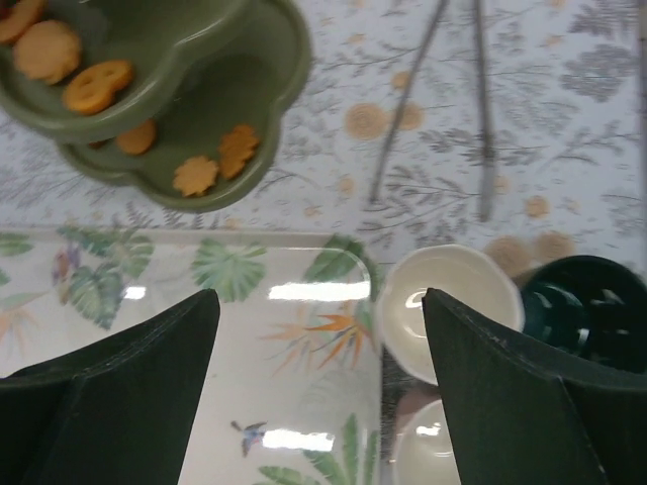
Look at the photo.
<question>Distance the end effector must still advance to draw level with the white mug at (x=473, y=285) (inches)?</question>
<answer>That'd be 2.3 inches.</answer>
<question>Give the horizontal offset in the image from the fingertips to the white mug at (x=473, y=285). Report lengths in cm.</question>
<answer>It's 9.3 centimeters to the right.</answer>
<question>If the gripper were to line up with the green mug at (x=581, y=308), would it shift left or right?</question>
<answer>That's right.</answer>
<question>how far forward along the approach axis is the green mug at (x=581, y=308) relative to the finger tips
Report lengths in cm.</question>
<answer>I'd say 8.5 centimeters.</answer>
